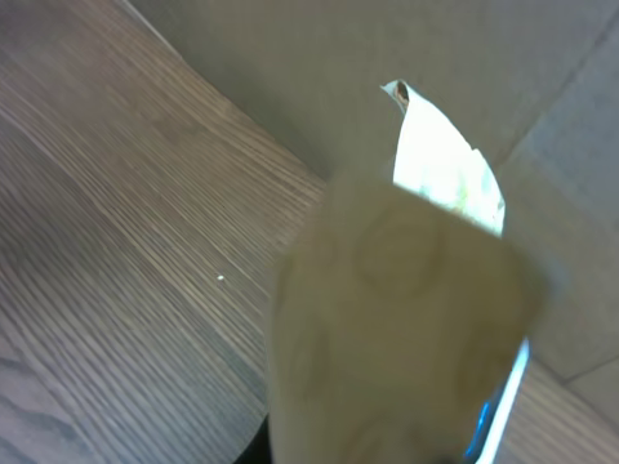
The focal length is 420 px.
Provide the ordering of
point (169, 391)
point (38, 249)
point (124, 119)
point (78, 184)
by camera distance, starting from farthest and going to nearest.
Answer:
point (124, 119)
point (78, 184)
point (38, 249)
point (169, 391)

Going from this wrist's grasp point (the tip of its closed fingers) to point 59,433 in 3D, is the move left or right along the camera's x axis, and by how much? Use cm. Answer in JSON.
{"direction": "left", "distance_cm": 14.2}

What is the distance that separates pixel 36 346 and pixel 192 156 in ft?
0.607

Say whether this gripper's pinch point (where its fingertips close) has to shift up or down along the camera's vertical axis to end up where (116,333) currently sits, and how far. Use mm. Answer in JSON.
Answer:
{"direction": "down", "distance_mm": 30}

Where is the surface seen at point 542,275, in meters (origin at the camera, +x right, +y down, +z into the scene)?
(0.163, 0.030, 0.280)

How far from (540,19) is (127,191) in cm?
30.4

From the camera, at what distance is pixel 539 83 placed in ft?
0.727

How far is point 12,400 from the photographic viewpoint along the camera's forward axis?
0.243m

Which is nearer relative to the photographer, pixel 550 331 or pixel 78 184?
pixel 550 331

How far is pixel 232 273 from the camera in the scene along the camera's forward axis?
31.3 cm

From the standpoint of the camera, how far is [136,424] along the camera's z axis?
0.245 m

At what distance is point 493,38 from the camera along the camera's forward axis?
0.748ft

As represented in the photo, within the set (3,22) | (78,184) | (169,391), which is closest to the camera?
(169,391)

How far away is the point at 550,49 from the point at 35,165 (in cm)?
36.4

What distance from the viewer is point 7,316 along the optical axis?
0.269 meters

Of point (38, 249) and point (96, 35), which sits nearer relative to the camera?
point (38, 249)

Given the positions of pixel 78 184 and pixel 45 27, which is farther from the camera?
pixel 45 27

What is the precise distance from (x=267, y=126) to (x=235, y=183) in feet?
0.266

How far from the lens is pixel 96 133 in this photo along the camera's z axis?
36.8cm

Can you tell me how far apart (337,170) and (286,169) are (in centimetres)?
4.6

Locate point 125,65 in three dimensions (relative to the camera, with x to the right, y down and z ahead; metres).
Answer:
(-0.181, -0.166, 0.428)

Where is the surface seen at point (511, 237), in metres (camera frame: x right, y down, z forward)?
(0.142, 0.004, 0.283)

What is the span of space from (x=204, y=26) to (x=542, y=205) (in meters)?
0.354

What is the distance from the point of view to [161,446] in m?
0.241

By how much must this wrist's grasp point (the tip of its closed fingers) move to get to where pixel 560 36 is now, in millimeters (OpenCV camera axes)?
(122, -135, 109)

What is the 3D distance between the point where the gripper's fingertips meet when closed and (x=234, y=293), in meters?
0.218

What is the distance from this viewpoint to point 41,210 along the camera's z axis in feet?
1.035
